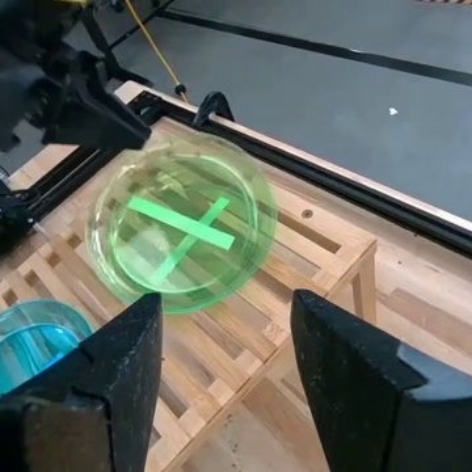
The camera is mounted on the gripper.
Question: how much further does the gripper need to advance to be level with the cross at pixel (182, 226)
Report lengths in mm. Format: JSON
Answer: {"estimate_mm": 271}

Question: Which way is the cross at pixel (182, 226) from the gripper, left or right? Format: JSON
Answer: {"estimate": "left"}

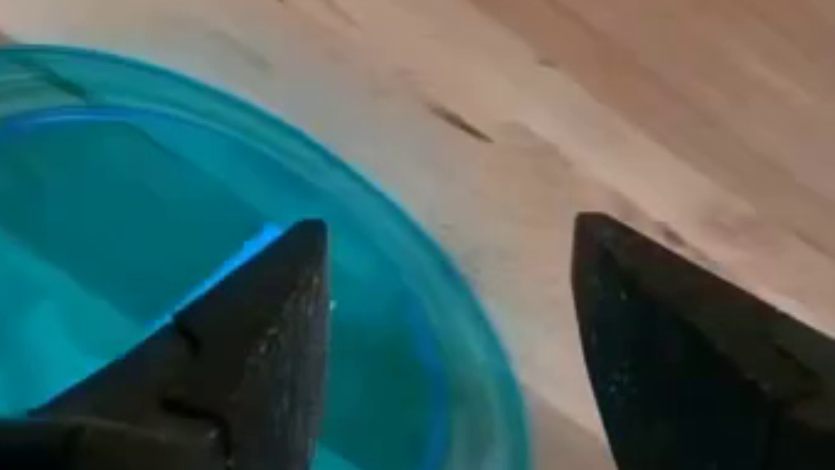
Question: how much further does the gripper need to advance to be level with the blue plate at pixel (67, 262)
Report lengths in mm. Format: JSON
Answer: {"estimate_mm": 47}

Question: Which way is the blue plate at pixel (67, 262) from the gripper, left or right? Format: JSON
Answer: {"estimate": "left"}

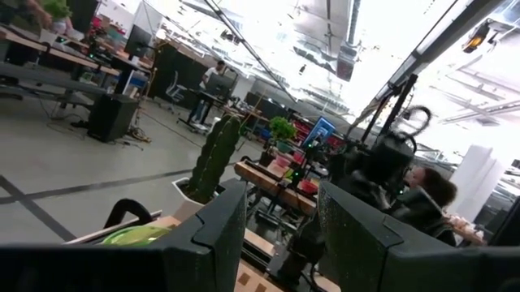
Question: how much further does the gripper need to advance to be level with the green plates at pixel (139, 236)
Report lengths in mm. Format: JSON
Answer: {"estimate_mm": 190}

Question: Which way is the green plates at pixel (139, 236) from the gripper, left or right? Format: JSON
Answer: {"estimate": "left"}

